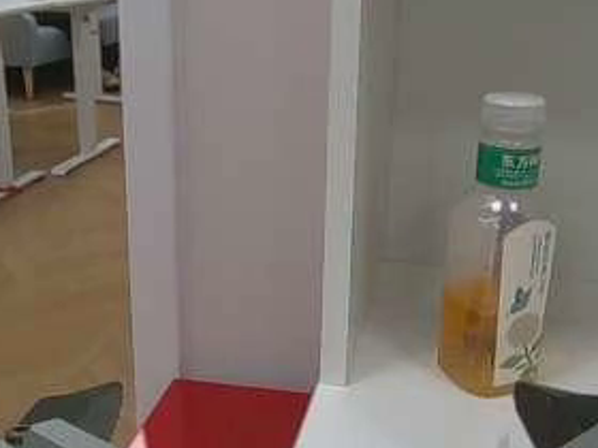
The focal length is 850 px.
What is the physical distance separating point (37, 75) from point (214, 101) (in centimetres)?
483.8

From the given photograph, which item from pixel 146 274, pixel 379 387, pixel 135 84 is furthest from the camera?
pixel 146 274

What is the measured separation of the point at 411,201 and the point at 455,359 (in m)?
0.224

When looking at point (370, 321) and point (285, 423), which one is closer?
point (370, 321)

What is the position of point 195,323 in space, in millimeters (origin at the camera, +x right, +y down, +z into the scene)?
(-108, 103, 879)

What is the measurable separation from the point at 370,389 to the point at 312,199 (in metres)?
0.263

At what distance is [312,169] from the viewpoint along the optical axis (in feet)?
2.615

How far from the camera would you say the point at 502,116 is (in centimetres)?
52.9

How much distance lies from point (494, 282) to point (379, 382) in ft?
0.364

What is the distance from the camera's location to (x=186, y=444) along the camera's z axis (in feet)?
2.559

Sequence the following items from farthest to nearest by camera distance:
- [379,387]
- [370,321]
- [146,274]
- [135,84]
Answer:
1. [146,274]
2. [135,84]
3. [370,321]
4. [379,387]

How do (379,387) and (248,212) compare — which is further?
(248,212)

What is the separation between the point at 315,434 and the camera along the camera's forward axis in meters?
0.533

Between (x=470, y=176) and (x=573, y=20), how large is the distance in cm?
15.8

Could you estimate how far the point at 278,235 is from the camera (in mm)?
827

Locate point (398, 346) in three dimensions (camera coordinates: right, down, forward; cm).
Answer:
(7.5, 9.3, 64.4)

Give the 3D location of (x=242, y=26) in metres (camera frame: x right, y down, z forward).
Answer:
(-0.052, -0.182, 0.766)

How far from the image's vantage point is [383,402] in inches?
22.50

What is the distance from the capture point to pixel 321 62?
0.757 metres

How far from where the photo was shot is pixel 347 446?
20.49 inches

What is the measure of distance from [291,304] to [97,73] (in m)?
3.318

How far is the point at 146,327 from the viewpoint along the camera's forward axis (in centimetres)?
88.2
